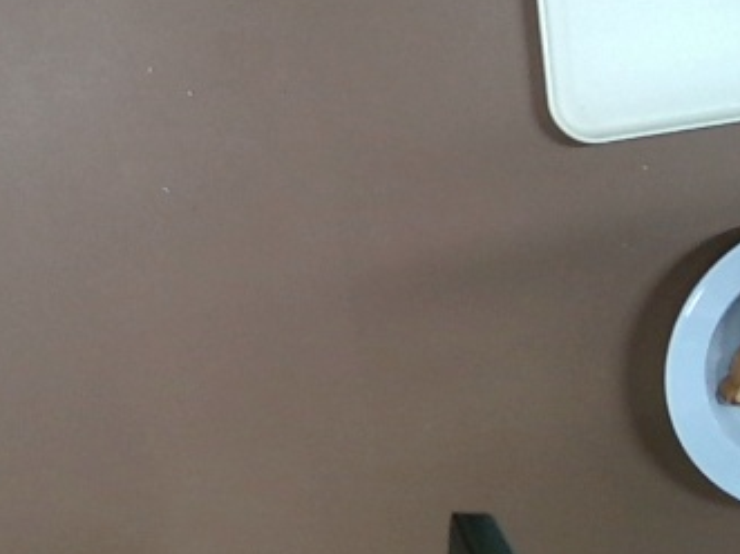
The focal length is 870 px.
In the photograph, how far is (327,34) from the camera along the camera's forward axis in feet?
1.979

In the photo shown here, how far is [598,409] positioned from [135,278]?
1.176 ft

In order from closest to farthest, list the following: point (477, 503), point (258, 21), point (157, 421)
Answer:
point (258, 21), point (157, 421), point (477, 503)

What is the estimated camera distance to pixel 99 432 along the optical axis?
2.098ft

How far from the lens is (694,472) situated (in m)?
0.699

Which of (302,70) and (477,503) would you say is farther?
(477,503)

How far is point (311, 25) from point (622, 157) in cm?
24.1

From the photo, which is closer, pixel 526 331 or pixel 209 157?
pixel 209 157

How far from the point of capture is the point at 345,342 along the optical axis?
648 millimetres

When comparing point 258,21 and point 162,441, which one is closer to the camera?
point 258,21

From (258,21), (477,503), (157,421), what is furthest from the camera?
(477,503)

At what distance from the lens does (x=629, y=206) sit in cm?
65.3

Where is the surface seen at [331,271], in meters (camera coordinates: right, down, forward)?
(-0.029, -0.005, 0.636)

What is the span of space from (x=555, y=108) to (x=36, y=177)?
0.373 metres

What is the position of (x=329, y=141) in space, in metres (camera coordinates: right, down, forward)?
(-0.030, -0.097, 0.618)

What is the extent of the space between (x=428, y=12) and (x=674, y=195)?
8.74 inches

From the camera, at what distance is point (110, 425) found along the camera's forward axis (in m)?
0.640

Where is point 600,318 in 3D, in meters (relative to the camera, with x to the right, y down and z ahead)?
(0.167, 0.029, 0.667)

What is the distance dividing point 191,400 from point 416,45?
0.307m

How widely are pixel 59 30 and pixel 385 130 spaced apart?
0.242 m

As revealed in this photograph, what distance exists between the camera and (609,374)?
67.7cm

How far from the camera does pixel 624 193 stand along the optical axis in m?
0.651

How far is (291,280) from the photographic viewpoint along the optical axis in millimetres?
634
